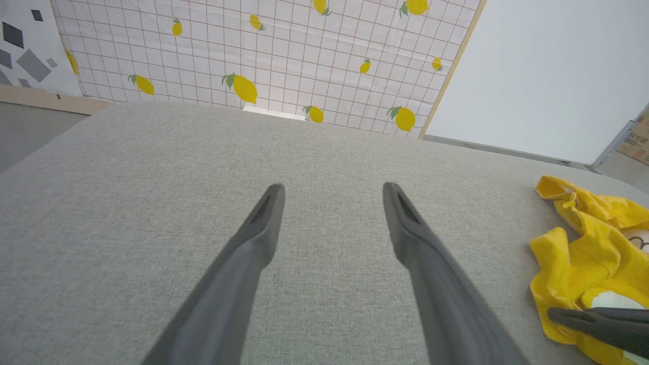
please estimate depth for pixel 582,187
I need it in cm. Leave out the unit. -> 40.9
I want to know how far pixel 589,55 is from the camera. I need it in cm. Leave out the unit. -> 98.6
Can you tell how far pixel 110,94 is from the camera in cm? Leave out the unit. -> 85.5
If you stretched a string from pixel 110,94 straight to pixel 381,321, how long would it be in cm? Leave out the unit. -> 111.4
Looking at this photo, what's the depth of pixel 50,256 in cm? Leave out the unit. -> 16.2
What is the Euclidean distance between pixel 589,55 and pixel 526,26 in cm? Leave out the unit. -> 35.8
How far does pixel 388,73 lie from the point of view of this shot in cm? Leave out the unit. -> 84.3
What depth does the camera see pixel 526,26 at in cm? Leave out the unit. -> 92.3
